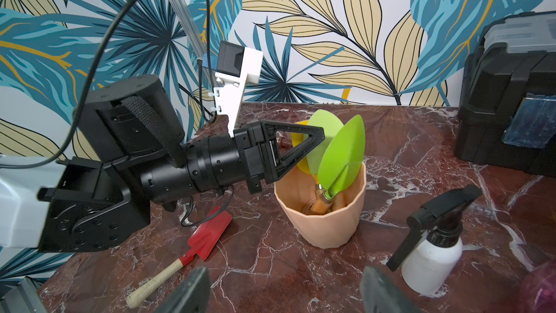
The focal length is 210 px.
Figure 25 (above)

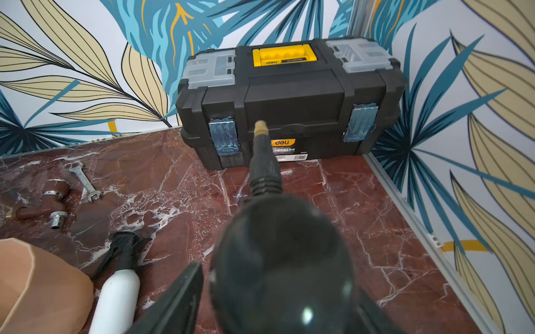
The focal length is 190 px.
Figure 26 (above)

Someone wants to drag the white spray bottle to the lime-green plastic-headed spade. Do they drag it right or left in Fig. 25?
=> left
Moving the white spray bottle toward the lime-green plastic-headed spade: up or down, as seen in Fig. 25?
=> up
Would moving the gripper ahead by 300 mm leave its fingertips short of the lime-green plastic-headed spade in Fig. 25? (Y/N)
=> N
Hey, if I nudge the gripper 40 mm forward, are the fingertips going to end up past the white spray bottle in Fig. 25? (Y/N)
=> N
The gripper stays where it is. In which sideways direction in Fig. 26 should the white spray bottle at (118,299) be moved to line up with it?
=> right
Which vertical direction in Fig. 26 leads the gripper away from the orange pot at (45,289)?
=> up
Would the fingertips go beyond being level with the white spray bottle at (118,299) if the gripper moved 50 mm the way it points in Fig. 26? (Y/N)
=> N
